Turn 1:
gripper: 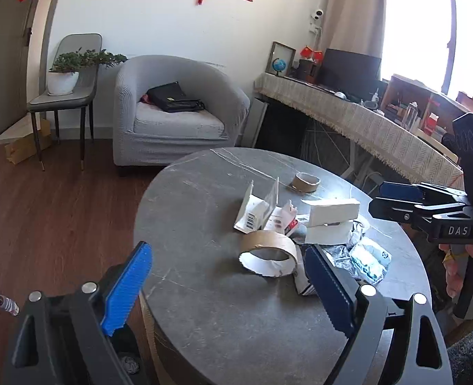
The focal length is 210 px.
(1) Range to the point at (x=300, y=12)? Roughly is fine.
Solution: Roughly 130 cm from the viewpoint.
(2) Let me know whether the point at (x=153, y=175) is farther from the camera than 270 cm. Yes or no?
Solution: No.
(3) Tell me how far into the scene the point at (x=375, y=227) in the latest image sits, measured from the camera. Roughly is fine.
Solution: Roughly 33 cm from the viewpoint.
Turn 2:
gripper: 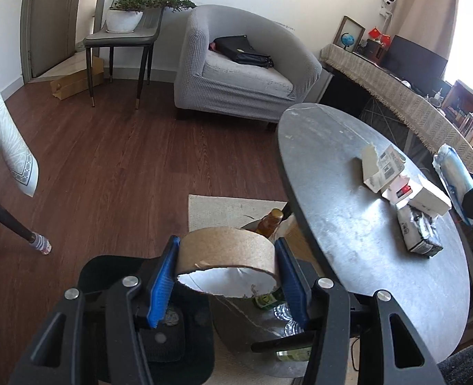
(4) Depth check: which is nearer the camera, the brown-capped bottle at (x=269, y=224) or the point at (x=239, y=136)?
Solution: Pretty sure it's the brown-capped bottle at (x=269, y=224).
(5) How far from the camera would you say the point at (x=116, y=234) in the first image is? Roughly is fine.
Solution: Estimated at 76 cm.
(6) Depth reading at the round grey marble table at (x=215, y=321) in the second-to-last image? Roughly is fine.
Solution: 14 cm, roughly.
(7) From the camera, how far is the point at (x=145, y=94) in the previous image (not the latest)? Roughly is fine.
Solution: Close to 116 cm.
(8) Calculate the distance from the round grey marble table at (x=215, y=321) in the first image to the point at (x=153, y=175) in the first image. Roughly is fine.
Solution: Around 115 cm, point to point.
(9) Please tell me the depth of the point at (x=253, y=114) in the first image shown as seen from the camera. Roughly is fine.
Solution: The camera is 166 cm from the point at (x=253, y=114) in the first image shown.
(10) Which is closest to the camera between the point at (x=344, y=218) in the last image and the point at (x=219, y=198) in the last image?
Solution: Looks like the point at (x=344, y=218) in the last image.
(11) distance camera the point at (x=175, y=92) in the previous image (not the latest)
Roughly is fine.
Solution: Roughly 122 cm.
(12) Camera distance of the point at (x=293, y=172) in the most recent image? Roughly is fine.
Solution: The depth is 18 cm.
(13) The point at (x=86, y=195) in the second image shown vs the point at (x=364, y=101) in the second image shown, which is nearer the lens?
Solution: The point at (x=86, y=195) in the second image shown is in front.
